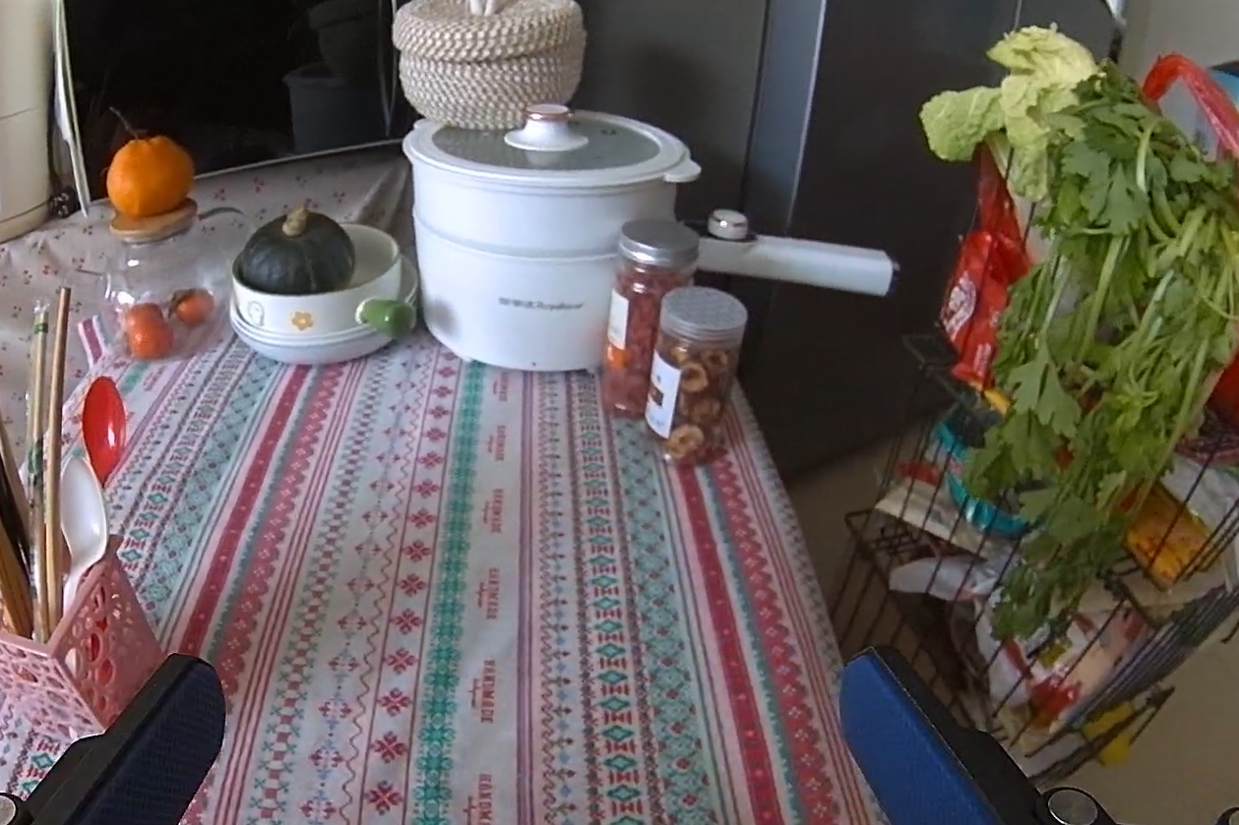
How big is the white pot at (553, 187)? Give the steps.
Real size ~ 21.6 cm
Opposite edges: (413, 180), (689, 180)
Size in the image = 689 - 413 = 276 px
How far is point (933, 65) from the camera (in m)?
0.67
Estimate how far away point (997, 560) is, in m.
0.45
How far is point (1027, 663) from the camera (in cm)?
41.2
